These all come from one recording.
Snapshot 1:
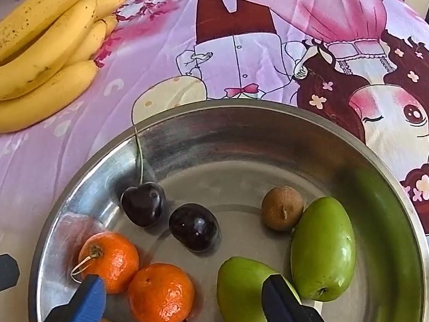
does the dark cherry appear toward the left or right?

Left.

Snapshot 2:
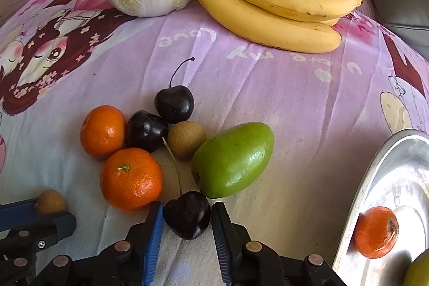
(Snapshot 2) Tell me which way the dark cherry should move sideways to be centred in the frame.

Right.

